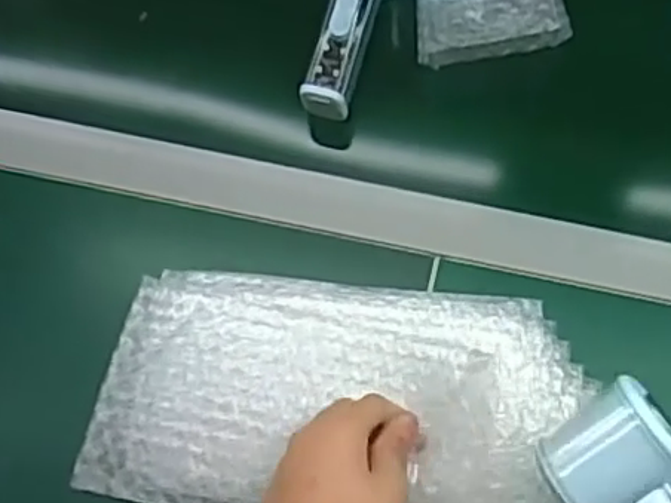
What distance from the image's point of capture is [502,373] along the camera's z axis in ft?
1.626

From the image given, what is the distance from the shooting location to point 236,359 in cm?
50.7

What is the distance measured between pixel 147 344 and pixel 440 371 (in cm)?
16.3

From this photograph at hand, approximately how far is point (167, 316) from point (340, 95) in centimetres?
17.9

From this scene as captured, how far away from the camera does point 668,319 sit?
56.7 cm

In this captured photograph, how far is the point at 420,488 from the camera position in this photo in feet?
1.489

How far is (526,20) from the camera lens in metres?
0.586

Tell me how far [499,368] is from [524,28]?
0.780ft

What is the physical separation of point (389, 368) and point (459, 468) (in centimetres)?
6.8

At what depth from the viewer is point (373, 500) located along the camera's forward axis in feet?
1.377

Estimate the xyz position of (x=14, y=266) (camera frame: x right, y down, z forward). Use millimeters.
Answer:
(-225, 11, 673)

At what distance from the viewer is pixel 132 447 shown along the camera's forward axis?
1.633 feet

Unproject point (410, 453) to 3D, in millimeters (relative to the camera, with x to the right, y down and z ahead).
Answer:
(41, 108, 471)

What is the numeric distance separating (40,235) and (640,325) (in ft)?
1.419

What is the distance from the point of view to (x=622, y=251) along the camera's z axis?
0.689m

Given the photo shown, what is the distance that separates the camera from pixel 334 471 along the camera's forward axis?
42.6 cm

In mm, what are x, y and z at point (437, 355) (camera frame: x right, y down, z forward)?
(58, 59, 495)

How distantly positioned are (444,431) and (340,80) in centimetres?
24.3

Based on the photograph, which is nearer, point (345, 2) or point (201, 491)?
point (201, 491)
